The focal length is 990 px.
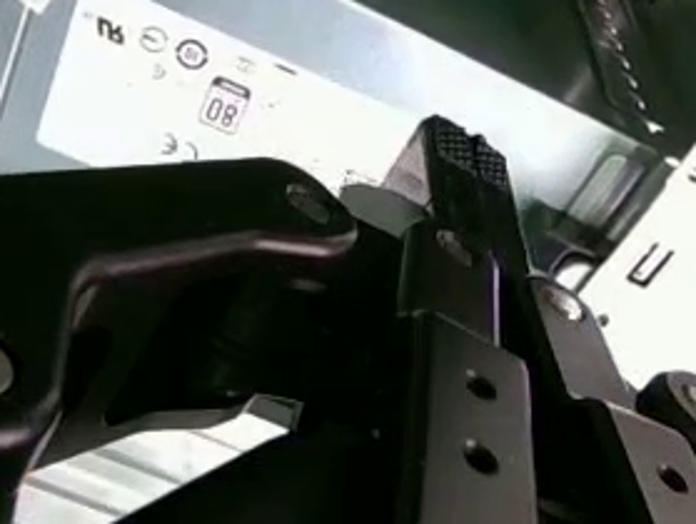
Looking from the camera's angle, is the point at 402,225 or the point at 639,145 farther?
the point at 639,145

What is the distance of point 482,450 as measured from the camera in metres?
0.086

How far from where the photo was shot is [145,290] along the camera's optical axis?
3.79 inches

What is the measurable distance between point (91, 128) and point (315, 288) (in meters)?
0.122

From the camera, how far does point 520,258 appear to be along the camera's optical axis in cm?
13.4

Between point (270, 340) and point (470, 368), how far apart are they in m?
0.026

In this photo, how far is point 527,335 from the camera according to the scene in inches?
4.67

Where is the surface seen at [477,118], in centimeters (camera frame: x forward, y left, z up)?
(20.9, -2.8, 3.0)

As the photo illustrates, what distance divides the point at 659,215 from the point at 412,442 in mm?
134

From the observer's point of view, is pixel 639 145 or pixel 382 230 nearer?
pixel 382 230

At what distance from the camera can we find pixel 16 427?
0.071m

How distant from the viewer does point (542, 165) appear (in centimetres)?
21.3

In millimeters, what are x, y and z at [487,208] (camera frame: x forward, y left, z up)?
(143, -20, 8)

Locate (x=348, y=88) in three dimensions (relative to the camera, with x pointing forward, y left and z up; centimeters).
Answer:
(20.8, 0.0, 3.7)

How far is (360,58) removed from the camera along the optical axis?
20.3 cm

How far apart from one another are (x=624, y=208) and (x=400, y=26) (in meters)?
0.063

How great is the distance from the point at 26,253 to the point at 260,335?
0.031 metres

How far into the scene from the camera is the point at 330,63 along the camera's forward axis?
0.205 meters

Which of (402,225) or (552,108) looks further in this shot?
(552,108)

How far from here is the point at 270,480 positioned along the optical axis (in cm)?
8.3
